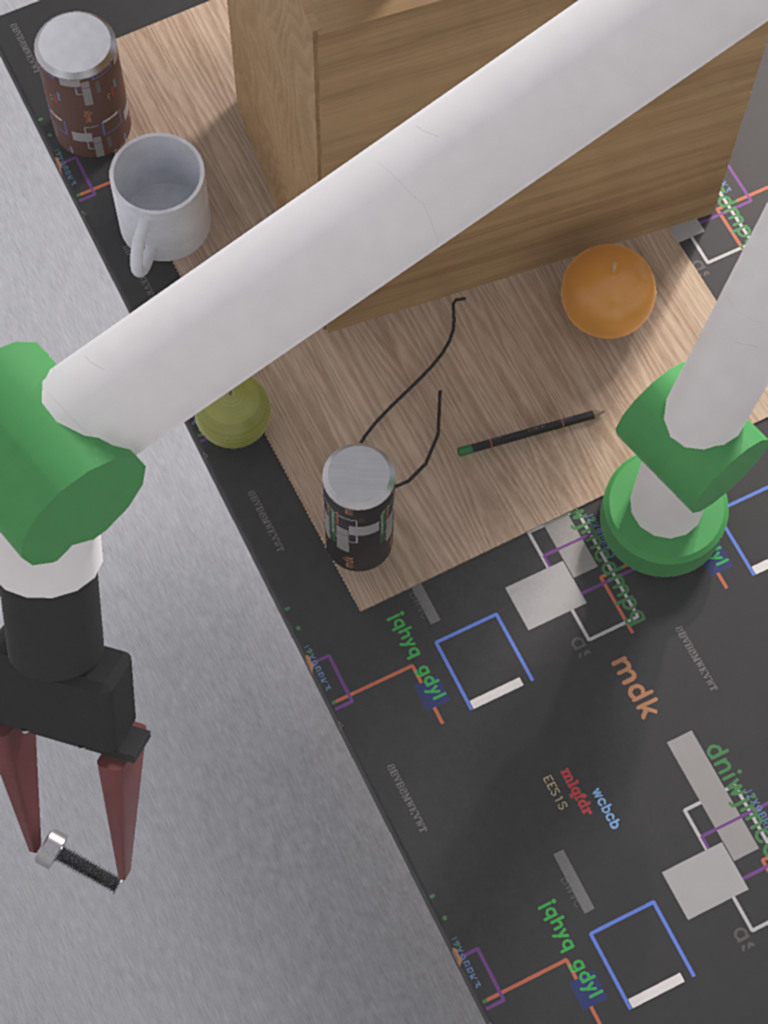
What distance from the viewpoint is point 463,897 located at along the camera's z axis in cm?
145.5

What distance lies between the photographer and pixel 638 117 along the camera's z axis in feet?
4.889

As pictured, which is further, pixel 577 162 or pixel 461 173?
pixel 577 162

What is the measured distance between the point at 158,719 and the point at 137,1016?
344mm

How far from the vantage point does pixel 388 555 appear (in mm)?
1550

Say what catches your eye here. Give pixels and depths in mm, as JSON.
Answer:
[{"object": "can", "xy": [358, 506], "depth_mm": 1429}, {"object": "pencil", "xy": [527, 432], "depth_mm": 1590}]

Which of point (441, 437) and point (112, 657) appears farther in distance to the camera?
point (441, 437)

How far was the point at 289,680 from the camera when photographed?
2362 mm

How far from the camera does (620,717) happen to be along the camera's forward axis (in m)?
1.509

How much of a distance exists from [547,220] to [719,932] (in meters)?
0.570

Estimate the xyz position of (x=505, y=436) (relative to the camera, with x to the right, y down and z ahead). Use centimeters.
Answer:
(9.7, -6.1, 158.8)

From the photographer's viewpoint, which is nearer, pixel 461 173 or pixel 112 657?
pixel 461 173

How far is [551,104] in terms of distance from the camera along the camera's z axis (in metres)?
0.901

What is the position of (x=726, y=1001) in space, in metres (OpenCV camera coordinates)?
(0.247, 0.353, 1.428)

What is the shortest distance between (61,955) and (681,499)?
112.4cm

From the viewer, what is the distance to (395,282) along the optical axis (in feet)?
5.225

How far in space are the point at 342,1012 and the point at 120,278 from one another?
0.957 m

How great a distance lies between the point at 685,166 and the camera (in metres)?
1.586
